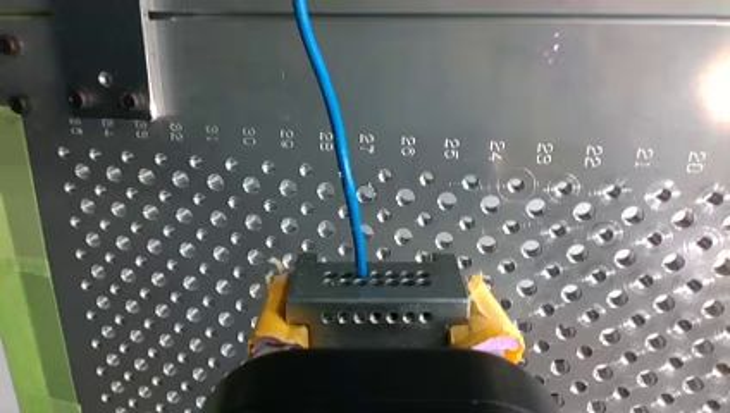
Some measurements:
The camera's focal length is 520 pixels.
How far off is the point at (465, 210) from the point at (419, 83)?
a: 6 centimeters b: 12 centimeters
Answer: a
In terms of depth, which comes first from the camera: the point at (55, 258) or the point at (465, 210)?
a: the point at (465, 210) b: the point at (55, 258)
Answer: a
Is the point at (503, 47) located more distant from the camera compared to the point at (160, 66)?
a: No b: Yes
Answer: a
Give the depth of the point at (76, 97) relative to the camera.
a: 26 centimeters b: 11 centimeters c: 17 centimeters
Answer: a
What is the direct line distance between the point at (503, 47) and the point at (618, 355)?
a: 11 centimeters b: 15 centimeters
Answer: b
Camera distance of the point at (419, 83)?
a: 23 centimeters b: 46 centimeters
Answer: a
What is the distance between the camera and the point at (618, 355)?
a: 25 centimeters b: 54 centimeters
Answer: a
